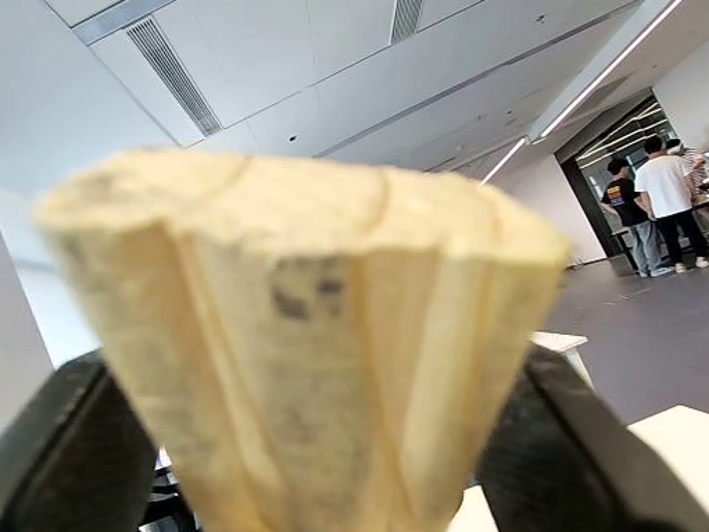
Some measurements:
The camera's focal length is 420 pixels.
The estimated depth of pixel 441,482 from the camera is 2.6 inches.
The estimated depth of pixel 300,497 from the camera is 2.5 inches.
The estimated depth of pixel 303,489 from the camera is 2.5 inches.
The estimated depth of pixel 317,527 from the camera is 2.6 inches.
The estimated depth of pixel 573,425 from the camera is 2.4 inches.
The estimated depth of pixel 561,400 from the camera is 2.5 inches.
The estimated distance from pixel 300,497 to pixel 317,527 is 0.3 inches.
